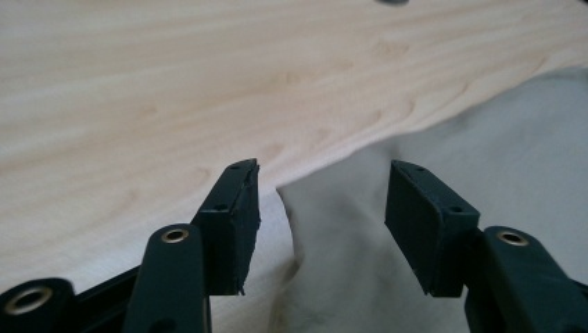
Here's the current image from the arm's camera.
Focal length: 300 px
From where this photo was taken, how far away is the spot at <516, 20>? No need to be exact.
34 centimeters
Looking at this photo, what's the depth of the spot at <164, 54>? No need to be exact.
24 centimeters
please estimate depth for the spot at <82, 77>
No need to be exact.
22 centimeters
Distance of the spot at <47, 71> from the lens? No need to be exact.
22 centimeters
Tell me the depth offset from the spot at <246, 319> to the spot at <151, 35>. No need to be exact.
11 centimeters
